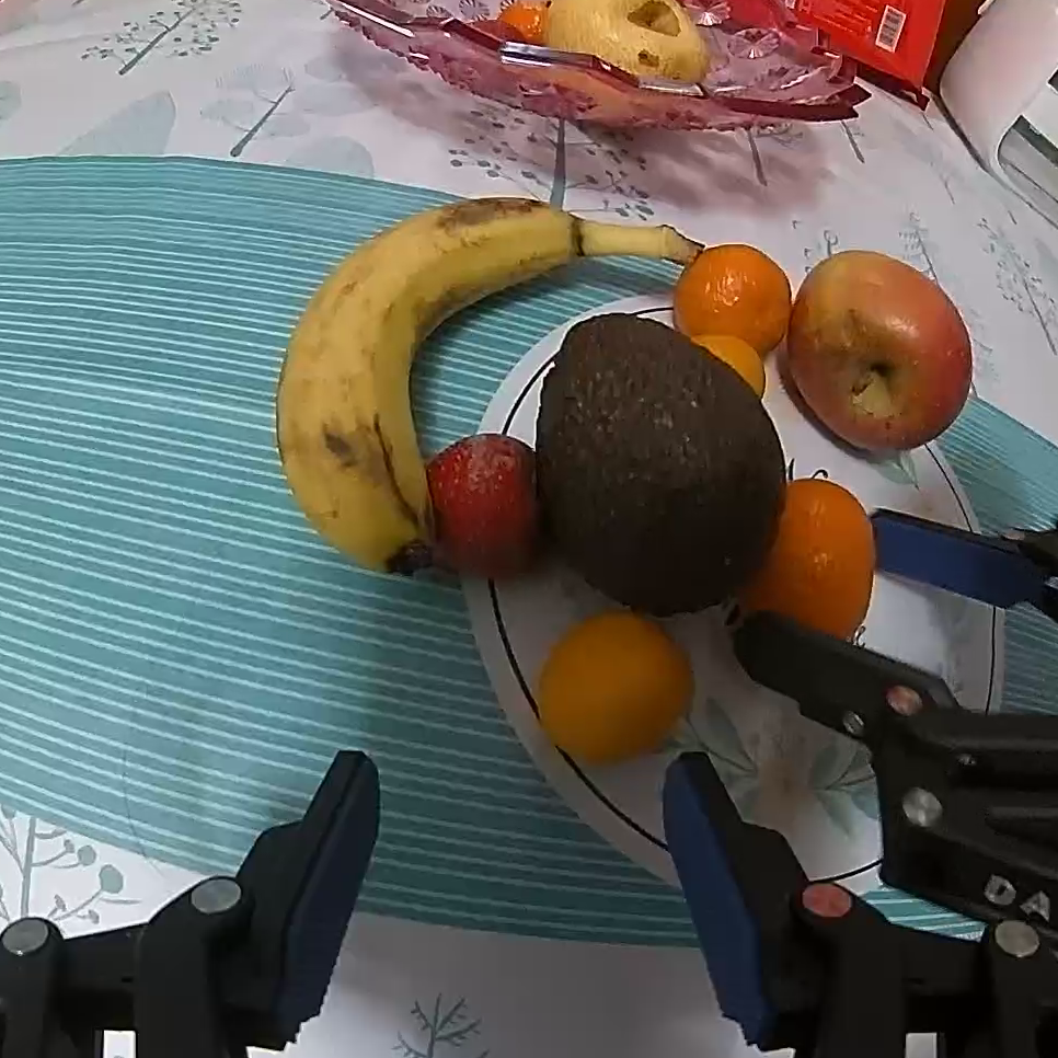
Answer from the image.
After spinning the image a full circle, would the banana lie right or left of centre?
left

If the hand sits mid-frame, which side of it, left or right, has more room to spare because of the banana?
right

